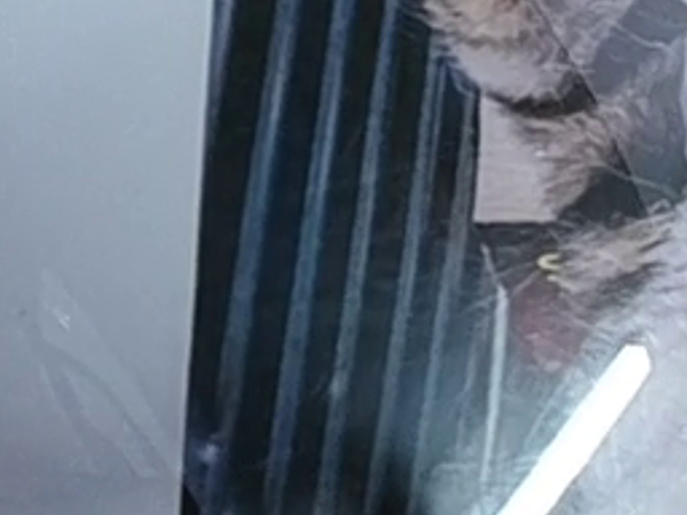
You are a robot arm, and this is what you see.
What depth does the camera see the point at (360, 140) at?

11 cm.

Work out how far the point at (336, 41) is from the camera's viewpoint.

11 cm.

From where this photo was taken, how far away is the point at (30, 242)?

10 cm.

